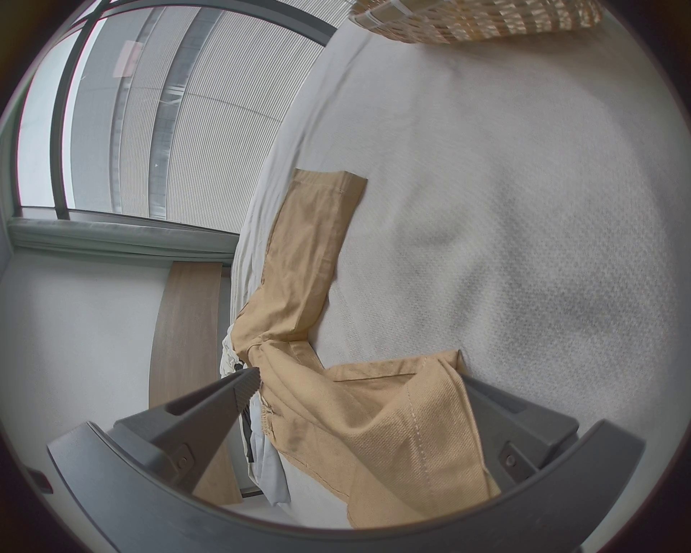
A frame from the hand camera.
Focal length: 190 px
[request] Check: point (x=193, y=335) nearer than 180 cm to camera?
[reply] yes
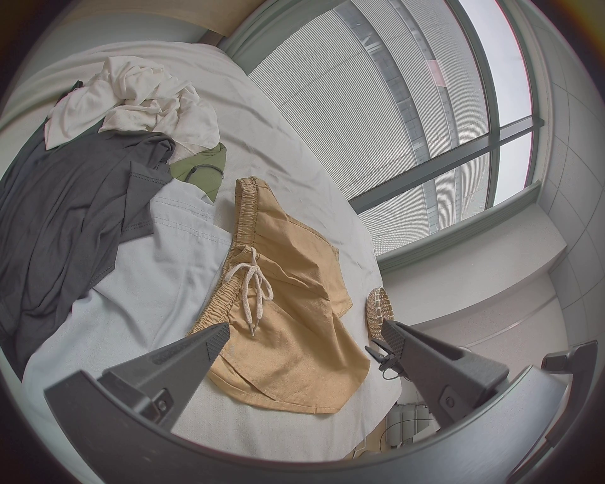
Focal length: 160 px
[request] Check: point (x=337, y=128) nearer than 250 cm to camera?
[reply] yes
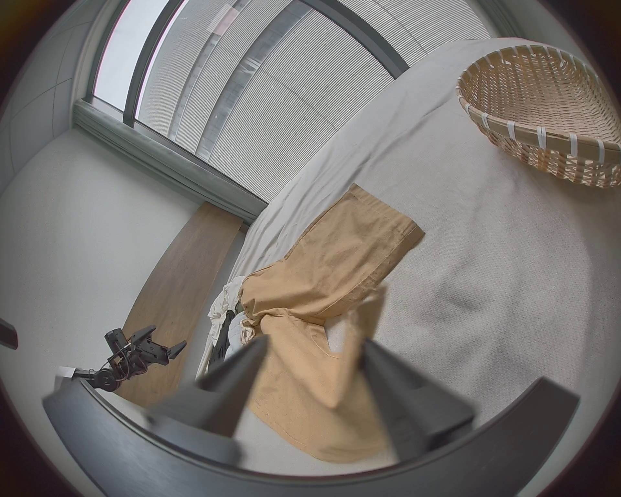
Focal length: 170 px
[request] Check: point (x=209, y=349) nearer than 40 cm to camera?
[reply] no
